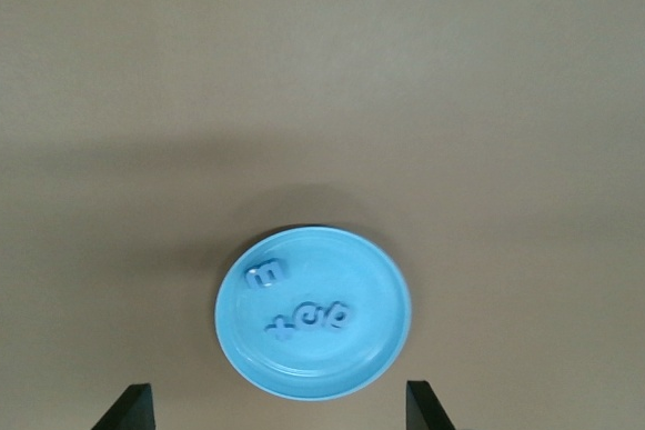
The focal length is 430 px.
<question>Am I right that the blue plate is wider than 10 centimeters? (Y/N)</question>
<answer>Y</answer>
